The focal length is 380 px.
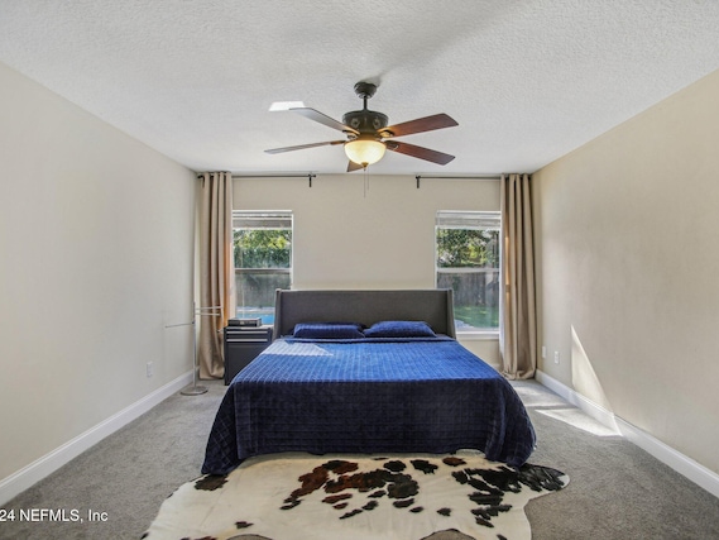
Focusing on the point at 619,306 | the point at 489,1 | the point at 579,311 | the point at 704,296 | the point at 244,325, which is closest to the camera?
the point at 489,1

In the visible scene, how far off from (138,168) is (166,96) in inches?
46.0

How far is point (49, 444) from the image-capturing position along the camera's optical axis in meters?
2.52

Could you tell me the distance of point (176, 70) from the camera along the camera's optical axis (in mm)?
2243

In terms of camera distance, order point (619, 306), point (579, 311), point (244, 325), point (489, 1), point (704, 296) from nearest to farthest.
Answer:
point (489, 1) → point (704, 296) → point (619, 306) → point (579, 311) → point (244, 325)

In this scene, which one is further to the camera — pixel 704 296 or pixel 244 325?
pixel 244 325

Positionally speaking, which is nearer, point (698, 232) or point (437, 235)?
point (698, 232)

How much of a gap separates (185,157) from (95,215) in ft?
4.24

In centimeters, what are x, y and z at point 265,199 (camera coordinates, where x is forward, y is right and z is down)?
(470, -113, -86)

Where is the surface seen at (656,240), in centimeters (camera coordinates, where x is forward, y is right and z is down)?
(262, 210, -20)

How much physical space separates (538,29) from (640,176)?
1.61m

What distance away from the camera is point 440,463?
2511mm

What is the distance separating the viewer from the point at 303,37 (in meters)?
1.91

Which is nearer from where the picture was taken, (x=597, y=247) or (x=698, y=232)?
(x=698, y=232)

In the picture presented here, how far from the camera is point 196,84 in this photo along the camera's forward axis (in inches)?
94.6

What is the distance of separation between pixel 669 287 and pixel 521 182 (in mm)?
2327

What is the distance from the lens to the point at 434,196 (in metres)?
4.69

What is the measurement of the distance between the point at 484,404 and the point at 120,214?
3214mm

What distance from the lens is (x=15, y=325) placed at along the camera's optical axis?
2327 mm

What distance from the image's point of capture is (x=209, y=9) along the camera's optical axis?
5.66 ft

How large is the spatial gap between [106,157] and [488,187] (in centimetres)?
395

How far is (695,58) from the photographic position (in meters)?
2.03

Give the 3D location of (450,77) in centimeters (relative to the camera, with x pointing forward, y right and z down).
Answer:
(229, 55, -116)
